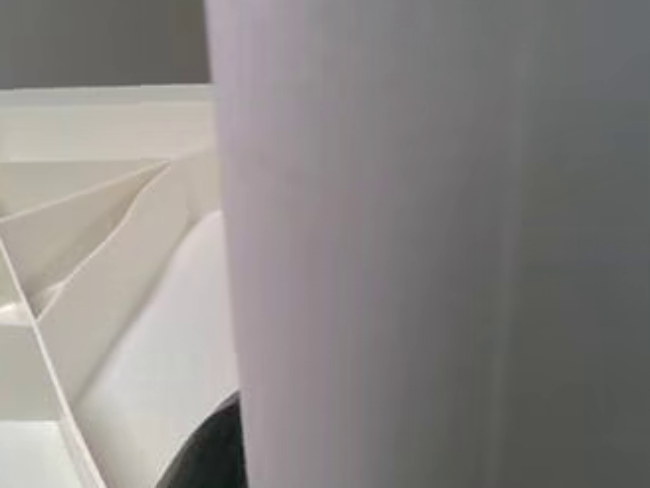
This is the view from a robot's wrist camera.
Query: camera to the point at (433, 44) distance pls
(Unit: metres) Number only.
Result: 0.045
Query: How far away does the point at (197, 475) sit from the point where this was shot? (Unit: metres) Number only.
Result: 0.067
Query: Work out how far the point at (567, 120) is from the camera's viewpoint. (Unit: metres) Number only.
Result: 0.044
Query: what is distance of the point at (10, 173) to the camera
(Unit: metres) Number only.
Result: 0.358
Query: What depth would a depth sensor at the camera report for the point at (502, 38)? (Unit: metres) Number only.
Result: 0.044
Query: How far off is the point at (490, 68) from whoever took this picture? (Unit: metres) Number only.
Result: 0.044
